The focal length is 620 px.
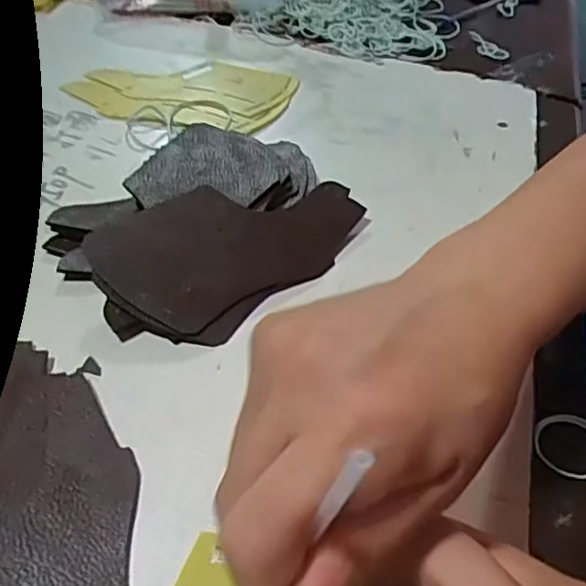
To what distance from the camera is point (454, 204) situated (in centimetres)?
38.1

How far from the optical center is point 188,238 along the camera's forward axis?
316mm

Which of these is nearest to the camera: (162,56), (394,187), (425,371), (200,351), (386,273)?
(425,371)

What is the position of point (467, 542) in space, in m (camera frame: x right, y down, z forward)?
(0.051, 0.072, 0.179)

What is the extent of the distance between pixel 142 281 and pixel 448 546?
0.185 metres

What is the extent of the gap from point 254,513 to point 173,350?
0.153 metres

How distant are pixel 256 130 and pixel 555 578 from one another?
1.092ft

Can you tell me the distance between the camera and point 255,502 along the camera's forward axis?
0.153 metres

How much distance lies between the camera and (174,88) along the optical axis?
45.4cm

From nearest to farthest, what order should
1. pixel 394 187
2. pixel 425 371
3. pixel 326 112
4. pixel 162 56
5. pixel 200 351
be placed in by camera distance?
pixel 425 371 → pixel 200 351 → pixel 394 187 → pixel 326 112 → pixel 162 56

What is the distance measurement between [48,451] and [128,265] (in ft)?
0.310

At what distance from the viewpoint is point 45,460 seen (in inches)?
9.63

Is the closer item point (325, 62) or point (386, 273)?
point (386, 273)

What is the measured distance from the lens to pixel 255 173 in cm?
36.0

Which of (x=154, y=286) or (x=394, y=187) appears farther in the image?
(x=394, y=187)

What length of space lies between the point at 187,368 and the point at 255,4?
0.374 metres

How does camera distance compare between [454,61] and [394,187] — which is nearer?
[394,187]

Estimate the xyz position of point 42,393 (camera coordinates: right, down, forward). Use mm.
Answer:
(-107, 43, 265)

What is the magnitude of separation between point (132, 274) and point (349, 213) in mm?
131

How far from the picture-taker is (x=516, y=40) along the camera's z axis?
0.624 meters

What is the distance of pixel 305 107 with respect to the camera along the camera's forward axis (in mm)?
451

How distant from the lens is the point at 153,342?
296mm

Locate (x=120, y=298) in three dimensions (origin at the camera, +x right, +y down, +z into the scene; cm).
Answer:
(-8.2, 0.2, 29.4)
